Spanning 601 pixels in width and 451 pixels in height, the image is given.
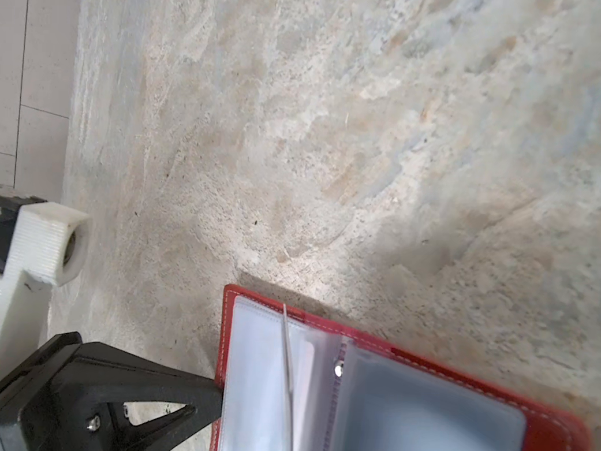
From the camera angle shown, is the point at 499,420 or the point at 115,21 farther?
the point at 115,21

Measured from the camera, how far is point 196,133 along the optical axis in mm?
260

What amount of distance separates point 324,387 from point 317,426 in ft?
0.050

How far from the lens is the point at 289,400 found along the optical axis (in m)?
0.160

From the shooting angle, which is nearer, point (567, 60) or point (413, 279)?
point (567, 60)

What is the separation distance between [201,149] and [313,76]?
0.098 metres

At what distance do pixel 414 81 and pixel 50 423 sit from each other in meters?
0.203

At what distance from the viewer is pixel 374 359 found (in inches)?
5.49

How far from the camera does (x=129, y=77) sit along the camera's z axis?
35.5cm

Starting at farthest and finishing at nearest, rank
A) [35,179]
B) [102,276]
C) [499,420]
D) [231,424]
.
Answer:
[35,179] → [102,276] → [231,424] → [499,420]

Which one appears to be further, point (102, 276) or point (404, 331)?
point (102, 276)

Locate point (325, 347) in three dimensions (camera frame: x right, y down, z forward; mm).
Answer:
(10, 48, 155)

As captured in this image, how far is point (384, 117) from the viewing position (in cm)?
15.4

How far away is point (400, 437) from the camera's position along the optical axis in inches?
4.96

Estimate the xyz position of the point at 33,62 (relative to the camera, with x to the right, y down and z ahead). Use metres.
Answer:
(-0.340, -0.189, 0.521)

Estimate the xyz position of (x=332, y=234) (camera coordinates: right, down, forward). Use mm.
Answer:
(13, 5, 166)

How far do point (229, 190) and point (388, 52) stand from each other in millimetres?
109

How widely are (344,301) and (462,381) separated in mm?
54

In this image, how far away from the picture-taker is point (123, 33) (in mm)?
375

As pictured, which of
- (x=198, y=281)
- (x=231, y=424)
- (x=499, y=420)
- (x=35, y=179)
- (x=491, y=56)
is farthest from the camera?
(x=35, y=179)

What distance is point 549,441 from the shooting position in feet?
0.327

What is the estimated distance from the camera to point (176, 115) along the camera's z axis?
0.929 ft

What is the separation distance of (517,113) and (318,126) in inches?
3.22
